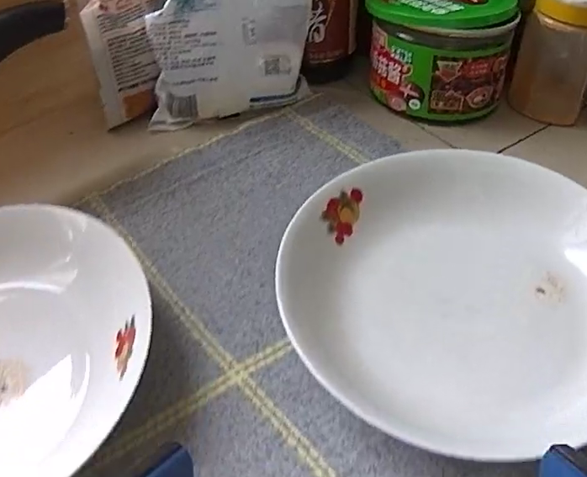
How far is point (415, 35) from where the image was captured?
1.245 ft

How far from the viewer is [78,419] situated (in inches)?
9.79

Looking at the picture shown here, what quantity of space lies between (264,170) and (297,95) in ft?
0.256

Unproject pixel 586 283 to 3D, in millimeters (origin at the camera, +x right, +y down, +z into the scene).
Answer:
(146, 21, 289)

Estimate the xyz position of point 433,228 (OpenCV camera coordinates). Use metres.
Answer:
(0.075, -0.006, 0.331)

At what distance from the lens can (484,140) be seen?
0.403 m

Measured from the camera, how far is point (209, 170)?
15.04 inches

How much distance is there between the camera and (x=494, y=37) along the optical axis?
1.231 feet

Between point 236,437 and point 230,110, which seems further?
point 230,110

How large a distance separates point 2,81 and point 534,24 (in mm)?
341

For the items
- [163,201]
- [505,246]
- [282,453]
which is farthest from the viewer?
[163,201]

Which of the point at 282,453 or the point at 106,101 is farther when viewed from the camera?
the point at 106,101

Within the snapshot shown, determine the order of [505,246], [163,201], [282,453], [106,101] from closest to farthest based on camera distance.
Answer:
[282,453], [505,246], [163,201], [106,101]

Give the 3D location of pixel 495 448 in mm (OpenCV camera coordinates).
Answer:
(73, 77, 212)

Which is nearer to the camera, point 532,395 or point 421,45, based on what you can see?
point 532,395

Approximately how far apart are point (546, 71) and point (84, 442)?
0.367m

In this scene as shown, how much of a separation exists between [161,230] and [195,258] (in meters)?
0.032

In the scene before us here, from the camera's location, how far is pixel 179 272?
1.052ft

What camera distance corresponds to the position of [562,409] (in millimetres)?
240

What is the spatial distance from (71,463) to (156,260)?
136 millimetres

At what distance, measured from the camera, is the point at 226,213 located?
353mm

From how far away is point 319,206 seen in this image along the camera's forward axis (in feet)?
1.008

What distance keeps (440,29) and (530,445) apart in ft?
0.839
